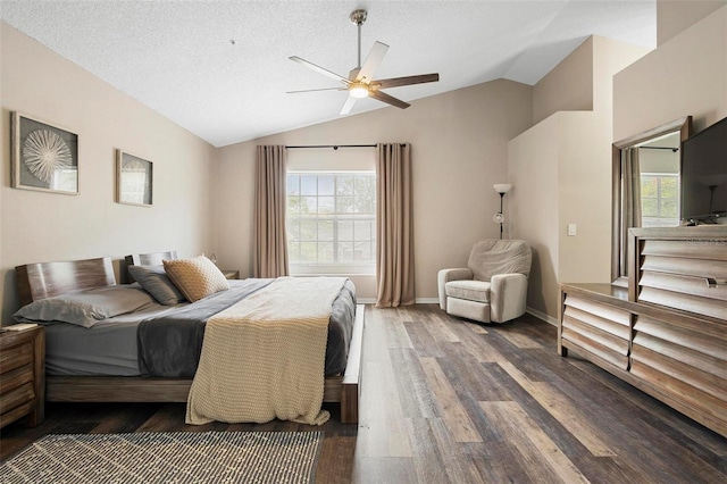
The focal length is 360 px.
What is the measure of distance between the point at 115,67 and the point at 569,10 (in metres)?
4.17

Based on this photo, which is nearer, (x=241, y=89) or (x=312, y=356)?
(x=312, y=356)

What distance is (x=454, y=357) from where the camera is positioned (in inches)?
121

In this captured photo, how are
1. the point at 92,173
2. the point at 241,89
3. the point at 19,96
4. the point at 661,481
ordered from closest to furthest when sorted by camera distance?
the point at 661,481 < the point at 19,96 < the point at 92,173 < the point at 241,89

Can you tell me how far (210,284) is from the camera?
3059 millimetres

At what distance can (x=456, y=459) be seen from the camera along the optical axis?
5.48 ft

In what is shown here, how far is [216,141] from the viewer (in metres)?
5.15

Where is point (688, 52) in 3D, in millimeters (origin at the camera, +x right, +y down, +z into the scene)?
(2308, -1341, 2545)

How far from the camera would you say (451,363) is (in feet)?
9.62

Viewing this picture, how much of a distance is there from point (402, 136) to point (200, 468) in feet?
15.6

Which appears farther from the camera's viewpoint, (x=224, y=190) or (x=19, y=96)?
(x=224, y=190)

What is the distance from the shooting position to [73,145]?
2.72m

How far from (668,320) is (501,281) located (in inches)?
79.2

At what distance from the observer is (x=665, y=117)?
279 cm

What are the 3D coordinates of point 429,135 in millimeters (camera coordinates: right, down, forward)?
(994, -1589, 5371)

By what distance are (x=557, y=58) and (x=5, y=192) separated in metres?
5.61

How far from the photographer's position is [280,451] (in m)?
1.73

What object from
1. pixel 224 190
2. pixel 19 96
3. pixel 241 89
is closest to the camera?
pixel 19 96

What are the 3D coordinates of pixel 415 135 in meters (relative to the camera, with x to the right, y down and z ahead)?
(0.77, -1.59, 5.38)

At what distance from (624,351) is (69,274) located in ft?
12.7

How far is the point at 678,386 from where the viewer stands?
1.96 m

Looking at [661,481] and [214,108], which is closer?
[661,481]

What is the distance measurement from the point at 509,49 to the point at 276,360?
14.1ft
